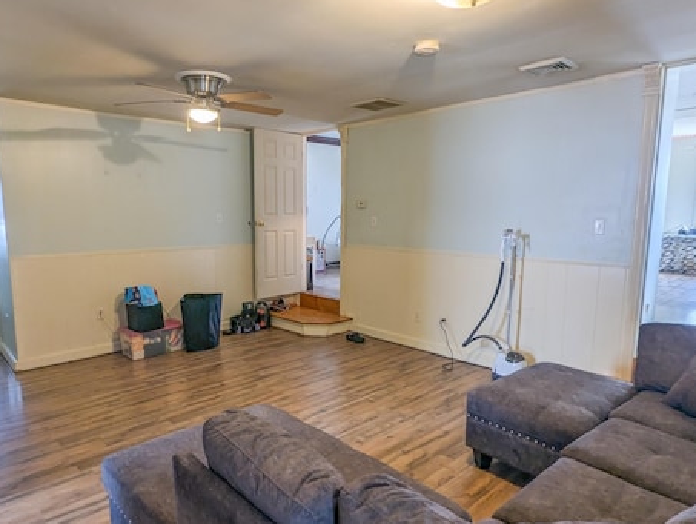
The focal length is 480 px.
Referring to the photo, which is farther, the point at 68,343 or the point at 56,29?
the point at 68,343

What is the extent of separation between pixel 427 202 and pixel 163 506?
3.89 m

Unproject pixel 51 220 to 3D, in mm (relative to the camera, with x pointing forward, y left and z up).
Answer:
(4352, 2783, 384)

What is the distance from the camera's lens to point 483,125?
14.5 ft

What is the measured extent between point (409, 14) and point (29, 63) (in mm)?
2481

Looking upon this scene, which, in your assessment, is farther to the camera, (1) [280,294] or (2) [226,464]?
(1) [280,294]

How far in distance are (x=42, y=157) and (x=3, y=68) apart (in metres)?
1.21

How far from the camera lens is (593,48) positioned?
3.06 metres

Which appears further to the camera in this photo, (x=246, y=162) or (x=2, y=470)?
(x=246, y=162)

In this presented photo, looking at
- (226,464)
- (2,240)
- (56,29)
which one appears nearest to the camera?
(226,464)

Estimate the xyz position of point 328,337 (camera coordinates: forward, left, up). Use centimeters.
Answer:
(546, 24, -88)

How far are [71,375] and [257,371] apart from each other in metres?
1.65

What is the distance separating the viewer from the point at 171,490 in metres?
1.62

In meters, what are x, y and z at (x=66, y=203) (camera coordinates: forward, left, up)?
(4.43, 2.68, 0.55)

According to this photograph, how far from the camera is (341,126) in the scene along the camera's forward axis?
553cm

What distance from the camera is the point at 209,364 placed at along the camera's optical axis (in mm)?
4421

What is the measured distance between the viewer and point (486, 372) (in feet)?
14.4

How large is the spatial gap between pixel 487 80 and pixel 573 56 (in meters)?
0.67

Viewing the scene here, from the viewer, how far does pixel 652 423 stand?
226 cm

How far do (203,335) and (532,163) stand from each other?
11.5 feet

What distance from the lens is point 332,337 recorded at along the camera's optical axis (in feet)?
18.0

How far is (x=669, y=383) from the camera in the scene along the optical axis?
2.59 m

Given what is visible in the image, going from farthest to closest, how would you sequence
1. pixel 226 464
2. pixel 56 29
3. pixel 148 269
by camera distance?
1. pixel 148 269
2. pixel 56 29
3. pixel 226 464
